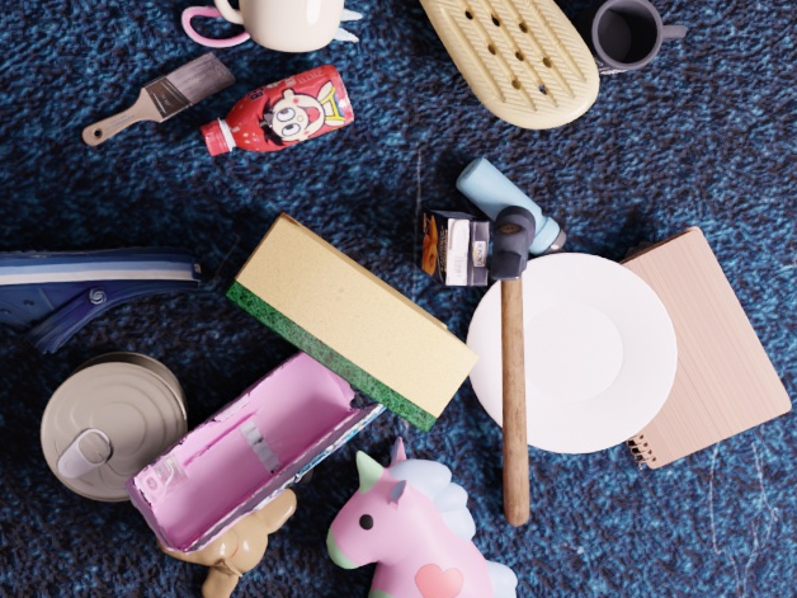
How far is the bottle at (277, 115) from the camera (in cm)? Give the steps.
Edges: (204, 142), (345, 91)
True size parallel to the image plane ≈ 14.0 cm
Apparent size = √((345 − 204)² + (142 − 91)²) = 150 px
Focal length ≈ 1160 px
Distance from the camera = focal length × true size / apparent size = 1160 × 14.0 / 150 = 108.3 cm
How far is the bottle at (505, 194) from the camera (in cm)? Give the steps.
Edges: (465, 167), (557, 249)
True size parallel to the image plane ≈ 12.2 cm
Apparent size = √((557 − 465)² + (249 − 167)²) = 123 px
Distance from the camera = focal length × true size / apparent size = 1160 × 12.2 / 123 = 115.1 cm
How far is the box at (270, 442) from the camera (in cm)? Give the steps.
Edges: (148, 525), (345, 380)
True size parallel to the image plane ≈ 21.9 cm
Apparent size = √((345 − 148)² + (525 − 380)²) = 245 px
Distance from the camera = focal length × true size / apparent size = 1160 × 21.9 / 245 = 103.7 cm
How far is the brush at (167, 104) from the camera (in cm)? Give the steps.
Edges: (84, 141), (223, 65)
True size parallel to the image plane ≈ 15.0 cm
Apparent size = √((223 − 84)² + (141 − 65)²) = 158 px
Distance from the camera = focal length × true size / apparent size = 1160 × 15.0 / 158 = 110.1 cm
